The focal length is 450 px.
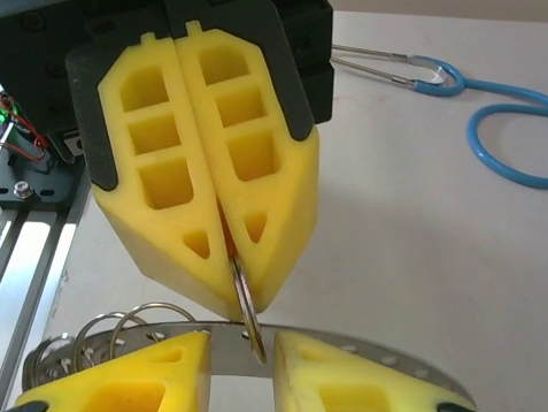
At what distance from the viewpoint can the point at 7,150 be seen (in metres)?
0.353

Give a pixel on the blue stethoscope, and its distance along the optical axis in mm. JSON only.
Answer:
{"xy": [531, 181], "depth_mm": 402}

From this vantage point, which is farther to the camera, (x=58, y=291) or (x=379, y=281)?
(x=379, y=281)

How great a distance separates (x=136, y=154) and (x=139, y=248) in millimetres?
20

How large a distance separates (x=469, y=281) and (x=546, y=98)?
10.21 inches

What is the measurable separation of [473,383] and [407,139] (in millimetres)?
224

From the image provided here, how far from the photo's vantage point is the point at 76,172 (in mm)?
350

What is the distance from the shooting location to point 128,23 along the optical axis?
112mm

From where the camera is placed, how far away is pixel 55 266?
0.302 m

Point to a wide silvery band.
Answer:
(395, 361)

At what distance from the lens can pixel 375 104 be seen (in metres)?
0.463

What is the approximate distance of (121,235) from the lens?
9.8cm

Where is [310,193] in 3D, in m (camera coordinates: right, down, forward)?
(0.008, -0.003, 0.102)

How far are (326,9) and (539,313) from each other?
10.96 inches

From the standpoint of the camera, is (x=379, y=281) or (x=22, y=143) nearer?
(x=379, y=281)

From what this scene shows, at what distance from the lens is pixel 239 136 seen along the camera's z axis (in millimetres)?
97

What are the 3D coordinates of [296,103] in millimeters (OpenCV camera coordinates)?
(5, -23, 103)

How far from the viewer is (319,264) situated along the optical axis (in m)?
0.329

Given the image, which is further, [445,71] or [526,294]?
[445,71]
